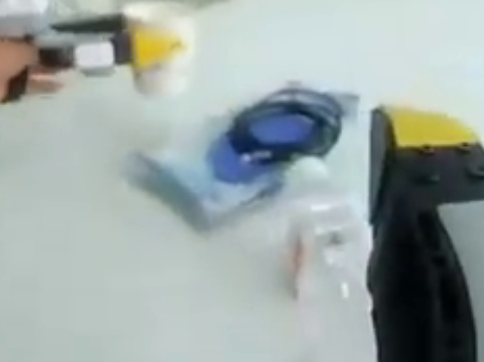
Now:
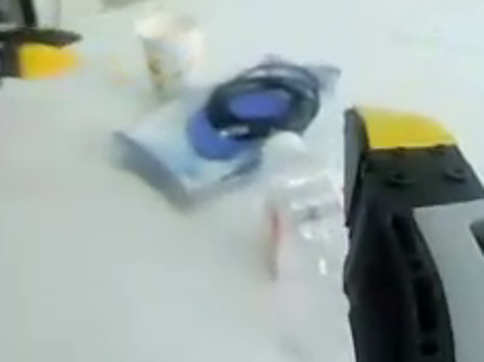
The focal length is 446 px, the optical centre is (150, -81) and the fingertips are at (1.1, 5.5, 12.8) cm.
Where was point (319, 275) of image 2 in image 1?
[342, 299]
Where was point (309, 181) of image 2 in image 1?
[332, 206]
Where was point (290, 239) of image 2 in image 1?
[312, 264]
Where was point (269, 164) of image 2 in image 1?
[291, 189]
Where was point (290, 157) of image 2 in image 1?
[313, 183]
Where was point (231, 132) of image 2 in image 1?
[253, 157]
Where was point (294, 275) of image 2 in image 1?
[315, 299]
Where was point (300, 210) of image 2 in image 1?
[323, 234]
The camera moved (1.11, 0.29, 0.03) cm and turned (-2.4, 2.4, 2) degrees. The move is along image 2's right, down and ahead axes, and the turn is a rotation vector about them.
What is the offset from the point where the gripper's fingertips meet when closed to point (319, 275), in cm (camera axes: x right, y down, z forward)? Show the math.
Same point in image 1: (342, 299)
Lens distortion: too large to triangulate
Estimated depth ≈ 15.3 cm
Right of the camera ≈ 8.2 cm
Down from the camera ≈ 17.4 cm
Offset = (right, down, depth) − fingertips = (8.2, 17.4, 15.3) − (1.1, 5.5, 12.8) = (7.1, 11.9, 2.5) cm
Between the fingers? no
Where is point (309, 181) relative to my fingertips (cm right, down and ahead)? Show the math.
Same point in image 1: (332, 206)
Lens distortion: too large to triangulate
Estimated depth ≈ 22.3 cm
Right of the camera ≈ 9.5 cm
Down from the camera ≈ 15.8 cm
Offset = (right, down, depth) − fingertips = (9.5, 15.8, 22.3) − (1.1, 5.5, 12.8) = (8.4, 10.3, 9.5) cm
Between the fingers? no
